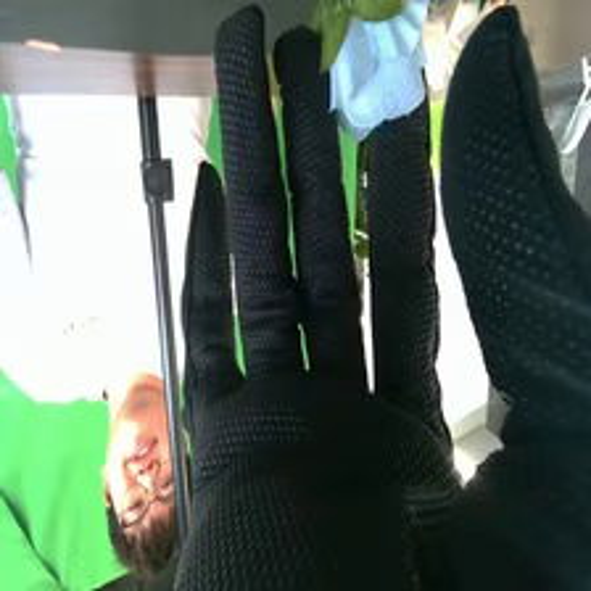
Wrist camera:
Q: How far away from the viewer does the spot at (172,370) sit (cm)? A rough figure will do. Number only.
A: 44
Q: The spot at (38,507) vs the spot at (170,333): is the first one nearer the camera?
A: Nope
